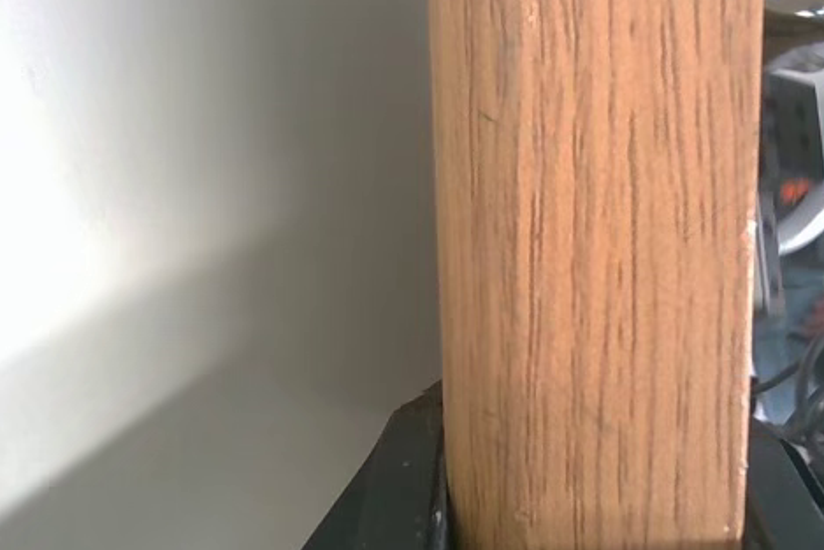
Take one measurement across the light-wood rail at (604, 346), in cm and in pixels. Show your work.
Actual size ≈ 2.8 cm
Opposite edges: (443, 346), (749, 346)
Size in the image = 749 - 443 = 306 px
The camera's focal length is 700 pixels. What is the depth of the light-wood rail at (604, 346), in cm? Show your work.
Distance = focal length × actual size / size in the image = 700 × 2.8 / 306 = 6.4 cm
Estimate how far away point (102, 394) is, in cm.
10.0
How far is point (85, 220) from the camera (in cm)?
9.8
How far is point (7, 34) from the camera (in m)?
0.09
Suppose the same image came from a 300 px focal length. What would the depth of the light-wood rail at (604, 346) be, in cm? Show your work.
Distance = focal length × actual size / size in the image = 300 × 2.8 / 306 = 2.7 cm
